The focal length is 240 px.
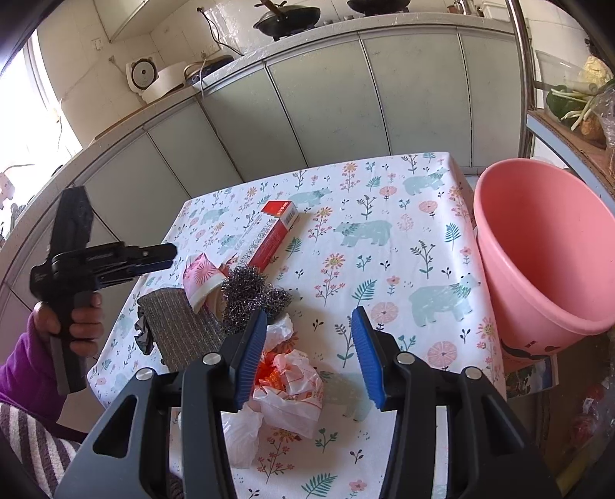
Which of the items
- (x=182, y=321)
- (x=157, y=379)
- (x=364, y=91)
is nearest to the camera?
(x=157, y=379)

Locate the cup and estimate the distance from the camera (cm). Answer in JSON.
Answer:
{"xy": [202, 274], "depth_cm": 23.2}

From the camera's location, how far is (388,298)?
7.64 inches

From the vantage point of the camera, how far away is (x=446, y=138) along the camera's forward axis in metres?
0.81

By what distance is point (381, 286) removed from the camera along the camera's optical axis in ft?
0.67

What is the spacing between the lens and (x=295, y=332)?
0.668 ft

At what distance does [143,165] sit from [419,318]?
0.91 metres

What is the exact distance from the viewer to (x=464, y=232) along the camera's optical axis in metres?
0.19

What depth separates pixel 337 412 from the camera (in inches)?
5.65

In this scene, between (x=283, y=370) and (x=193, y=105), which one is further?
(x=193, y=105)

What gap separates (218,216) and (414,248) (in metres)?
0.33

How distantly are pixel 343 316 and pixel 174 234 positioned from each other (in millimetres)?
381

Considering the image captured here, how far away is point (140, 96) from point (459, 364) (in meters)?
1.84

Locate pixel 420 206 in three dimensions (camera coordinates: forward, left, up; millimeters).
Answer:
(251, -130, 55)

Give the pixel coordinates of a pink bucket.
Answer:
(538,249)

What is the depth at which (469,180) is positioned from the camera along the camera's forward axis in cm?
89.4

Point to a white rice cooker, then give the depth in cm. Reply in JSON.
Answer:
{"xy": [162, 79], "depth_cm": 86.0}

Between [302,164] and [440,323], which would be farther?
[302,164]

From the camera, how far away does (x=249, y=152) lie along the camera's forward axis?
1.08 m

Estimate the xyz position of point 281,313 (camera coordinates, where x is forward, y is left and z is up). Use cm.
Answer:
(19.6, 2.3, -5.1)
